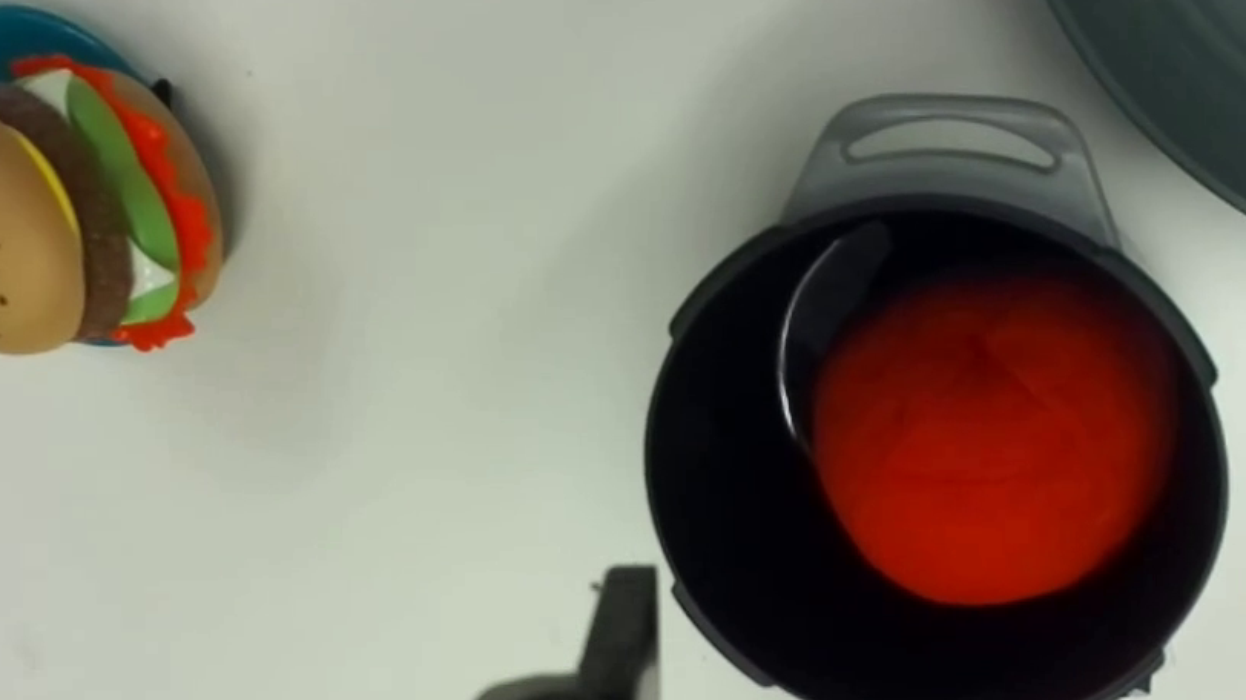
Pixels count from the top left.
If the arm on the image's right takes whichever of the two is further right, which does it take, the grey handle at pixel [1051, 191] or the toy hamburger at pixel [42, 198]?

The grey handle

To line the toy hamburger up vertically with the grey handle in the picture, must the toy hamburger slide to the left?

No

